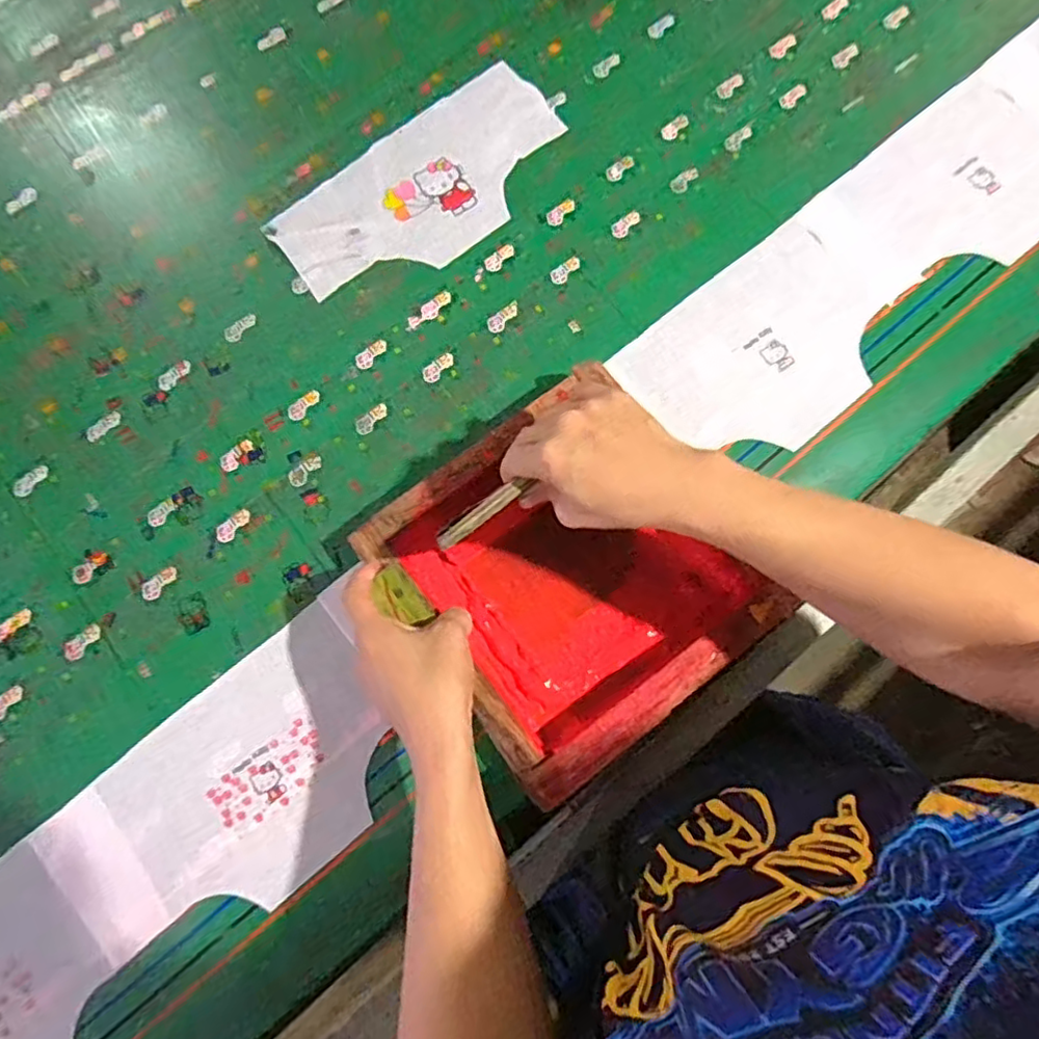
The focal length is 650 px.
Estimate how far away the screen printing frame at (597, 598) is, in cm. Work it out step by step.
Endpoints: (453, 457), (667, 719)
Actual size ≈ 27.2 cm
Size in pixels = √((667 − 453)² + (719 − 457)²) = 338 px
Distance from the camera = focal length × actual size ÷ size in pixels = 650 × 27.2 ÷ 338 = 52.3 cm
